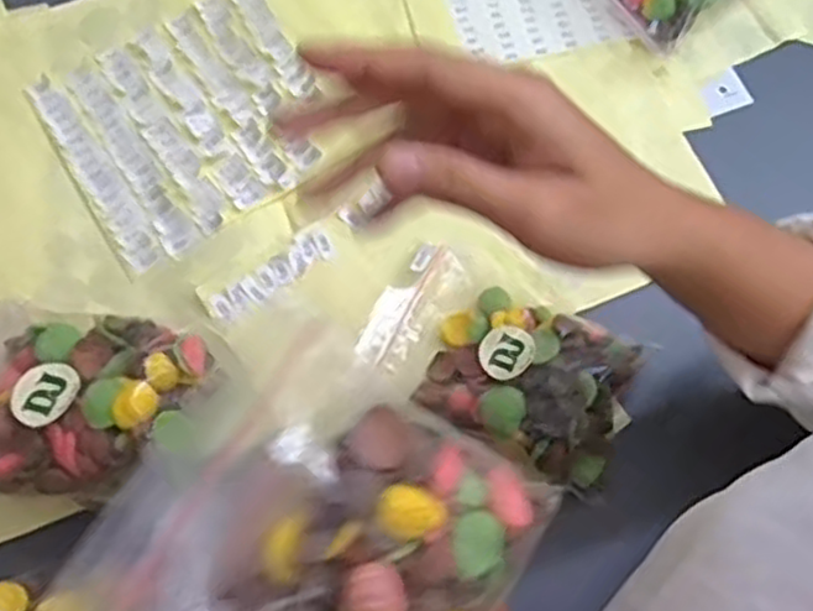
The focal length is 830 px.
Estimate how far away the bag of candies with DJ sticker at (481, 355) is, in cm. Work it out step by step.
Opposite edges: (377, 301), (625, 427)
Real size ≈ 14.4 cm
Apparent size = √((625 - 377)² + (427 - 301)²) = 278 px
Depth = focal length × real size / apparent size = 830 × 14.4 / 278 = 43.0 cm
